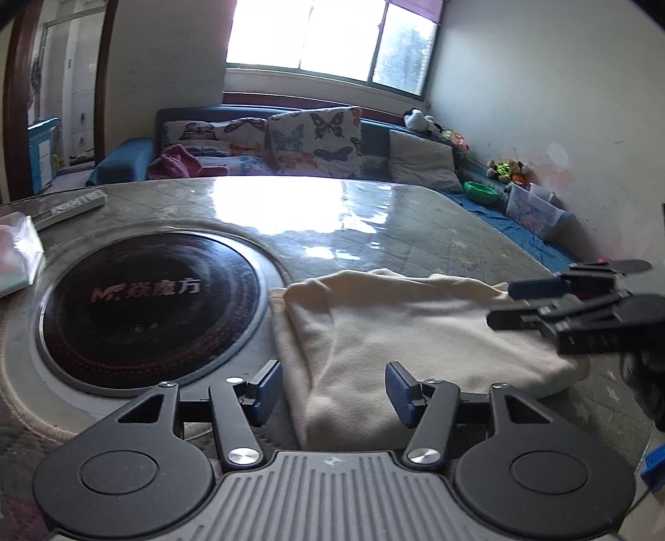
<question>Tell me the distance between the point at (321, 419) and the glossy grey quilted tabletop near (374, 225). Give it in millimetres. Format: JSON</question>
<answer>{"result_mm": 352}</answer>
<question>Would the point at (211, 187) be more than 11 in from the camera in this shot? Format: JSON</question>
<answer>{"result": true}</answer>
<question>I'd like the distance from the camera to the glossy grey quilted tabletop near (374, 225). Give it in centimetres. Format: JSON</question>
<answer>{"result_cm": 45.8}</answer>
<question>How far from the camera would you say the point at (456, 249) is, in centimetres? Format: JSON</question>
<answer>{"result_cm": 44.9}</answer>
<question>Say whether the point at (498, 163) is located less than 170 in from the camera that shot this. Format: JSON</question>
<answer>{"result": true}</answer>
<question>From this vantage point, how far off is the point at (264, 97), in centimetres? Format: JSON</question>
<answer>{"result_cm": 191.3}</answer>
